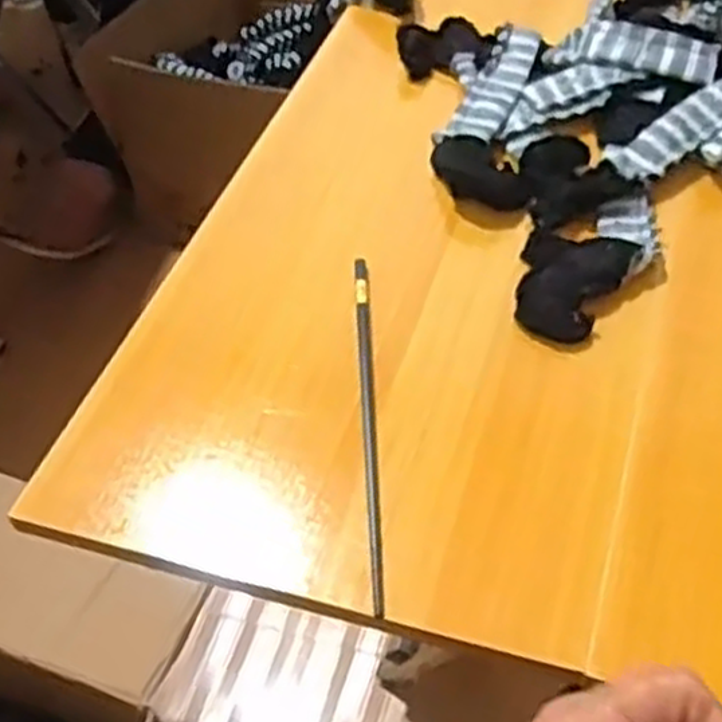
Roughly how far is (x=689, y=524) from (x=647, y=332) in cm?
12.8

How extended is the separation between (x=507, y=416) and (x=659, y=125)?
0.254 meters

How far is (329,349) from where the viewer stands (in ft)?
1.840

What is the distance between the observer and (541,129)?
0.667 meters

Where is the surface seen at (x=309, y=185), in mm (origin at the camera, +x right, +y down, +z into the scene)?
(-35, -120, 660)

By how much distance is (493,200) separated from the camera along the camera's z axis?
0.629 metres

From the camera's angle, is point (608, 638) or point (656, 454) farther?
point (656, 454)

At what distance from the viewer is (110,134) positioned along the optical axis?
1.358m

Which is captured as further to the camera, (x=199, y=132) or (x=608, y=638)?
(x=199, y=132)

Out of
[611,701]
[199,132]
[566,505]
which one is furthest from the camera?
[199,132]

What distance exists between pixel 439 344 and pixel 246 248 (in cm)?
14.8

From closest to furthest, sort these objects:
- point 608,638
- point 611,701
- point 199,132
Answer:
point 611,701 → point 608,638 → point 199,132

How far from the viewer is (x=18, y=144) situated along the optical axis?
5.349 ft

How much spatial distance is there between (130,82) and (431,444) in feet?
3.318

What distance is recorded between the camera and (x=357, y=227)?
2.073 feet

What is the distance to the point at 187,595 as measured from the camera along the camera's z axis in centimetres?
75.2

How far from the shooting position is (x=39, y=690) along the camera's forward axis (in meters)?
0.726

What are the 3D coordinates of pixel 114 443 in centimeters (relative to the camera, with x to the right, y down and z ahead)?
(-13.2, 4.4, 52.1)

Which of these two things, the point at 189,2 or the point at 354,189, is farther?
the point at 189,2

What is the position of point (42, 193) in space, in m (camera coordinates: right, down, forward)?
(-0.500, -0.262, 1.527)

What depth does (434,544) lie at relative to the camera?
469mm

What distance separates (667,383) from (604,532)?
0.103 m

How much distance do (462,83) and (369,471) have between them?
1.113 ft
